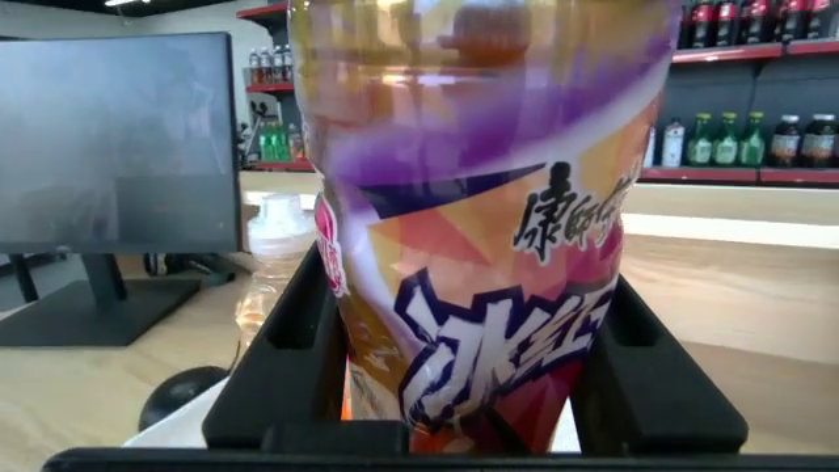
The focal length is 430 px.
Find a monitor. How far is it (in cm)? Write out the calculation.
Location: (117, 138)
Opposite edges: (118, 38), (121, 343)
Span in the image = sqrt((121 - 118)**2 + (343 - 38)**2) = 305 px
Actual span ~ 38.4 cm
Depth = focal length * actual span / span in the image = 430 * 38.4 / 305 = 54.1 cm
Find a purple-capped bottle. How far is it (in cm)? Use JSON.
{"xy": [485, 223], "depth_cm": 6.1}
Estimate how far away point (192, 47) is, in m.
0.52
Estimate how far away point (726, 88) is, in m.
1.61
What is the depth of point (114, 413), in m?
0.42
